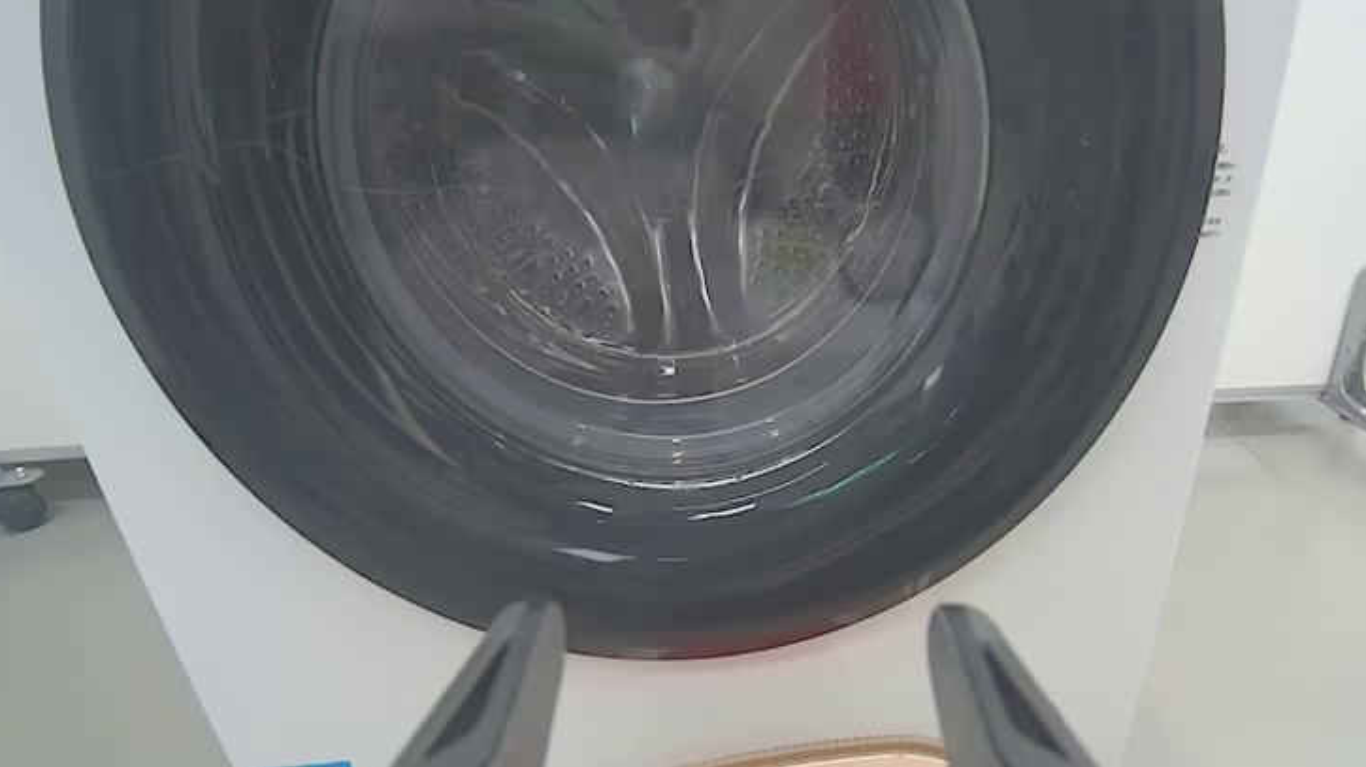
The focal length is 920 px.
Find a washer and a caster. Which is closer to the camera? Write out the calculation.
Washer: at (617, 191), depth: about 44.9 cm
Caster: at (14, 507), depth: about 101.7 cm
Compare the depths: 44.9 < 101.7
Answer: washer
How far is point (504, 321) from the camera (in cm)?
46.6
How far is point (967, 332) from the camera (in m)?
0.444
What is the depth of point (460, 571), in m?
0.452
